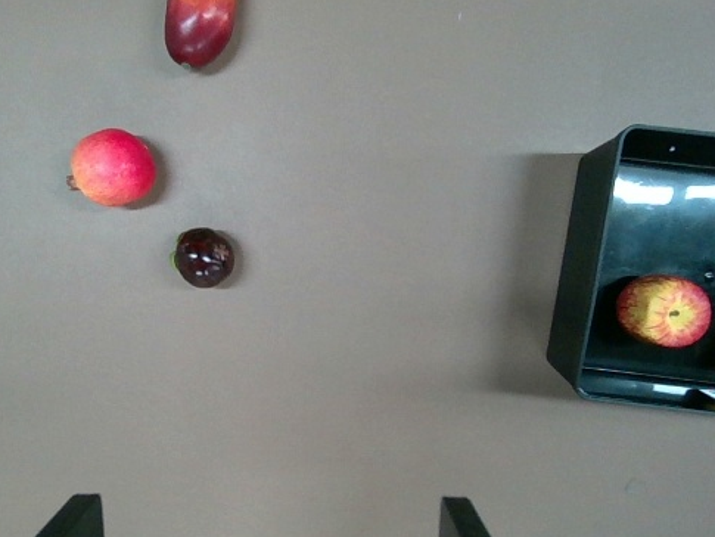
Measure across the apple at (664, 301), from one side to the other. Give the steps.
Physical size ≈ 6.7 cm
Edges: (664, 275), (664, 345)
Size in the image = 345 - 275 = 70 px
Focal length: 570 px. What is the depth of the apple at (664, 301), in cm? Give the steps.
Depth = focal length · physical size / size in the image = 570 · 6.7 / 70 = 54.6 cm
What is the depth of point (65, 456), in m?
0.66
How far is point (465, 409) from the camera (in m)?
0.62
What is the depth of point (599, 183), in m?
0.52
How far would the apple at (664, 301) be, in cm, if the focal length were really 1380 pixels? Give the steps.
Depth = focal length · physical size / size in the image = 1380 · 6.7 / 70 = 132.1 cm
